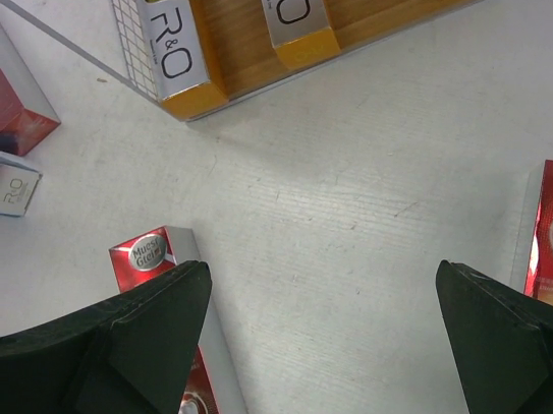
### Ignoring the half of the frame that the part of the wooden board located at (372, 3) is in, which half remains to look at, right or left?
left

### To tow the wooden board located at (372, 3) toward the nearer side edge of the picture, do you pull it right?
yes

